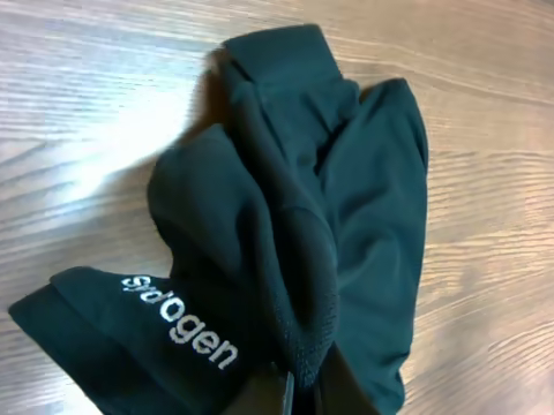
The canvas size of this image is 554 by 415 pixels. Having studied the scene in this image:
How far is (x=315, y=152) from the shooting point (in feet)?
1.208

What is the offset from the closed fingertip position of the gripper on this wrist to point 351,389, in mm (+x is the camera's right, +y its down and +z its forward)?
(6, -4, -34)

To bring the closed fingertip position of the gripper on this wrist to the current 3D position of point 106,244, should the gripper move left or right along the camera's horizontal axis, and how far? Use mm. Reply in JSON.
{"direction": "left", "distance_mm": 140}

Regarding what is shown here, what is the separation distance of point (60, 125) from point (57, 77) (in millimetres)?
35

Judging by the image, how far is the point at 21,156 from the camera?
0.281m

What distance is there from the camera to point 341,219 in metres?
0.383

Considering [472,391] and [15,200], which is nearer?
[15,200]

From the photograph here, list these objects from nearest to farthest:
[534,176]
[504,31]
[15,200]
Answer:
[15,200]
[504,31]
[534,176]

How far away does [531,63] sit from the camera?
1.892 feet

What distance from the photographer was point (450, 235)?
0.487 m

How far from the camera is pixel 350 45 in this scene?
412mm

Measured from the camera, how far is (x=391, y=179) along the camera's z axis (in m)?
0.400

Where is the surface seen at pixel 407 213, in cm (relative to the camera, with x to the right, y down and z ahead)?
(14.8, 0.7, 41.2)

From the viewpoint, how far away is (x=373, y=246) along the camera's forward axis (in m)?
0.393

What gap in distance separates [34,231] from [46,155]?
0.185 ft

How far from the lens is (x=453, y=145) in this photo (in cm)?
48.9

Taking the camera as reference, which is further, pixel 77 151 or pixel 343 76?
pixel 343 76

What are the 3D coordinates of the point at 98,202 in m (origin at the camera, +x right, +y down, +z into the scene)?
(-0.138, -0.004, 0.303)

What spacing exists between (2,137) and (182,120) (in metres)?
0.127

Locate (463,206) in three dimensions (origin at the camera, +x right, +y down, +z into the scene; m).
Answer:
(0.258, -0.001, 0.499)

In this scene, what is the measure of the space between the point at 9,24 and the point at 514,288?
0.674 meters

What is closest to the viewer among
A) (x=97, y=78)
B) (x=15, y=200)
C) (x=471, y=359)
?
(x=15, y=200)

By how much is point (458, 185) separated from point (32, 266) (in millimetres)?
480

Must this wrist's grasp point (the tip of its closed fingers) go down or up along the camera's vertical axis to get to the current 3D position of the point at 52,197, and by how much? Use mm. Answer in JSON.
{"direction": "up", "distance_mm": 41}

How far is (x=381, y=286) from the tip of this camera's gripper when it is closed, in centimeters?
32.6

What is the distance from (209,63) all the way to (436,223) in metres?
0.335
